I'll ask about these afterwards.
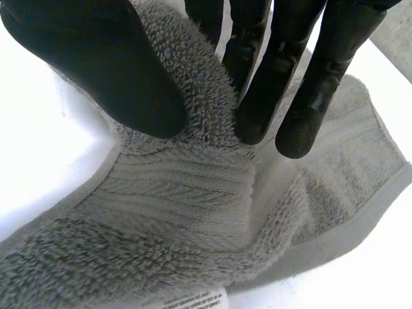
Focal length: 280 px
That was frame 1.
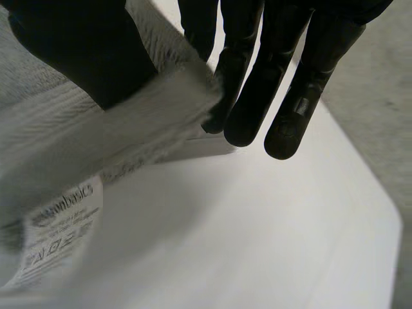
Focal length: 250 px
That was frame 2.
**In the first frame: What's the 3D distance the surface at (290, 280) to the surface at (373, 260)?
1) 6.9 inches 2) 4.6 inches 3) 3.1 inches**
2

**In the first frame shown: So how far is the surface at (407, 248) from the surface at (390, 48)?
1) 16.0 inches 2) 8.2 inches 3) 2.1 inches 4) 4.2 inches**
1

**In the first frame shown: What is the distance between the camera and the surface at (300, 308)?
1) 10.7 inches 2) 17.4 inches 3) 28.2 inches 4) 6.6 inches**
1

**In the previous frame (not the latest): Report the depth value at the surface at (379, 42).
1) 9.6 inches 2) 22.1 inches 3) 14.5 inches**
2

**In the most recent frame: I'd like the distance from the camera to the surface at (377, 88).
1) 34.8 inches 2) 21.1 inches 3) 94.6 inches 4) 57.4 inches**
2

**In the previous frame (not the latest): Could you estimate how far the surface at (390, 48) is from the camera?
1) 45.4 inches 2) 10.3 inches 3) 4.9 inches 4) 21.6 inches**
4

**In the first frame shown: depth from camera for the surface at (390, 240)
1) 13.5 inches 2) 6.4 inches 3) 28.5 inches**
1

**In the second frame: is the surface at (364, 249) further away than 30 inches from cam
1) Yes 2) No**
2

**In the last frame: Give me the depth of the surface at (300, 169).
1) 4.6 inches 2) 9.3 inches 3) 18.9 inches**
3

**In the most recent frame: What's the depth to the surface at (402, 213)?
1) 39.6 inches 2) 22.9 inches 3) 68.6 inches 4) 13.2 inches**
2

